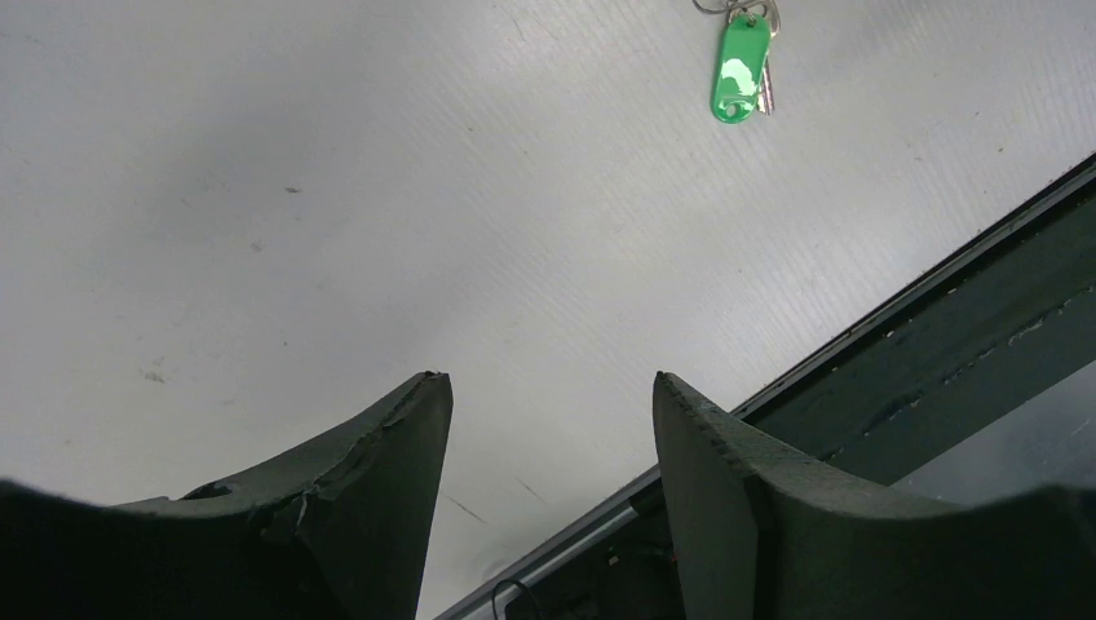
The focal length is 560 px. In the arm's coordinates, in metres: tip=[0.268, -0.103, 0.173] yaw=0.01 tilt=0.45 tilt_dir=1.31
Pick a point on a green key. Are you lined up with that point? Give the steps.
Green key: at (747, 35)
Where the gripper would land: (515, 223)
Gap right in the image ≈ 0.108 m
Gap up in the image ≈ 0.087 m
Image right, in the arm's axes = (cos(yaw), sin(yaw)) = (cos(0.01), sin(0.01)) = (1.000, 0.010)
Image up, in the arm's axes = (-sin(yaw), cos(yaw)) = (-0.010, 1.000)
Move = gap right · image right + gap up · image up = 0.108 · (1.000, 0.010) + 0.087 · (-0.010, 1.000) = (0.107, 0.088) m
Target = tip + move = (0.268, -0.103) + (0.107, 0.088) = (0.375, -0.015) m
Distance to move = √(0.107² + 0.088²) = 0.139 m
Lined up (within 0.02 m)? 0.139 ≥ 0.02, so no
